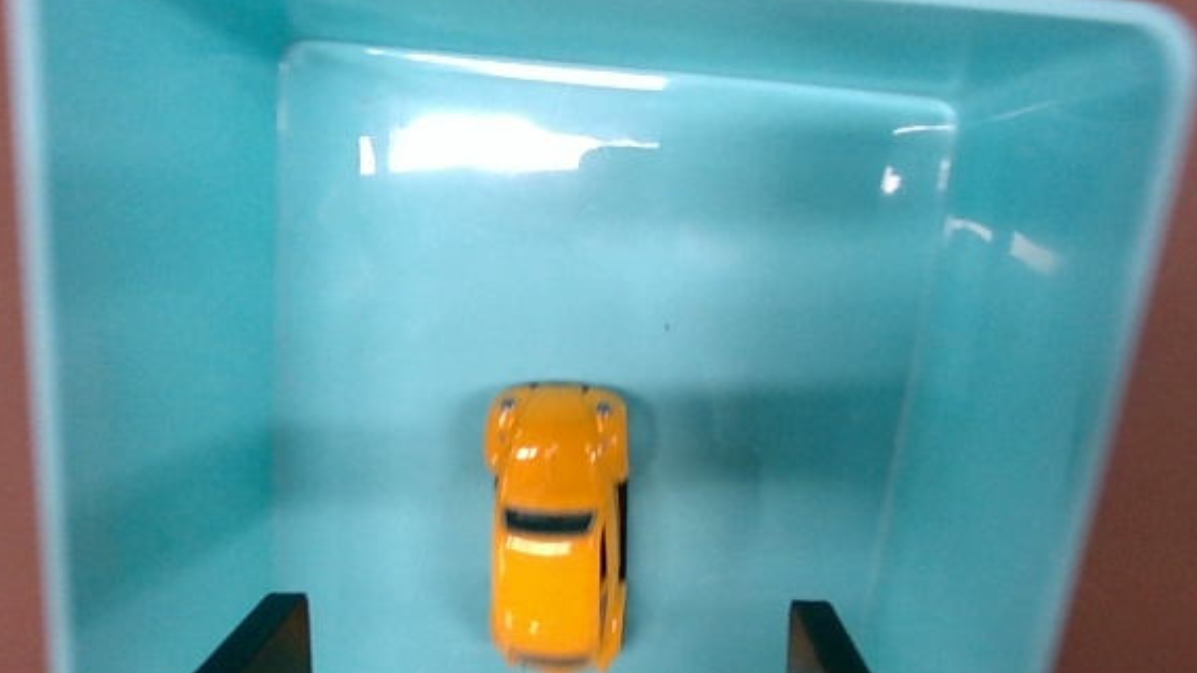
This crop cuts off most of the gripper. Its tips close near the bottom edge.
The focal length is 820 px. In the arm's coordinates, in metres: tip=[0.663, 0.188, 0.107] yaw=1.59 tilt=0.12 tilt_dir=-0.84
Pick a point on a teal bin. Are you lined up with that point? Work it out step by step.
Teal bin: pixel (355, 185)
Where the gripper would land: (596, 488)
Error right in the picture ≈ -0.080 m
Error up in the picture ≈ 0.097 m
Picture right, in the arm's axes = (cos(yaw), sin(yaw)) = (cos(1.59), sin(1.59)) = (-0.019, 1.000)
Picture up, in the arm's axes = (-sin(yaw), cos(yaw)) = (-1.000, -0.019)
Move = error right × picture right + error up × picture up = -0.080 × (-0.019, 1.000) + 0.097 × (-1.000, -0.019) = (-0.095, -0.082) m
Target = tip + move = (0.663, 0.188) + (-0.095, -0.082) = (0.568, 0.106) m
Length of the move = √((-0.095)² + (-0.082)²) = 0.125 m
Lined up (within 0.02 m)? 0.125 ≥ 0.02, so no
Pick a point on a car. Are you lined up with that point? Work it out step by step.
Car: pixel (556, 437)
Where the gripper would land: (596, 488)
Error right in the picture ≈ -0.013 m
Error up in the picture ≈ 0.015 m
Picture right, in the arm's axes = (cos(yaw), sin(yaw)) = (cos(1.59), sin(1.59)) = (-0.019, 1.000)
Picture up, in the arm's axes = (-sin(yaw), cos(yaw)) = (-1.000, -0.019)
Move = error right × picture right + error up × picture up = -0.013 × (-0.019, 1.000) + 0.015 × (-1.000, -0.019) = (-0.015, -0.013) m
Target = tip + move = (0.663, 0.188) + (-0.015, -0.013) = (0.648, 0.175) m
Length of the move = √((-0.015)² + (-0.013)²) = 0.01985 m
Lined up (within 0.02 m)? 0.01985 < 0.02, so yes
